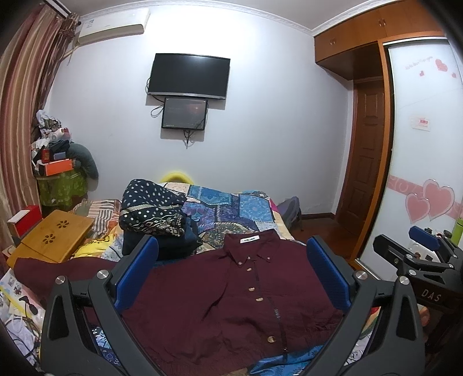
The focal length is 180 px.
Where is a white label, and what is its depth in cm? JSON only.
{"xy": [253, 238], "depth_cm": 58.5}
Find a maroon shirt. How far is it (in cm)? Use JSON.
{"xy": [219, 311], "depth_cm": 26.7}
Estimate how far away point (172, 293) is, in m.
0.35
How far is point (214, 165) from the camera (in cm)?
172.1
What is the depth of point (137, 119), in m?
1.40
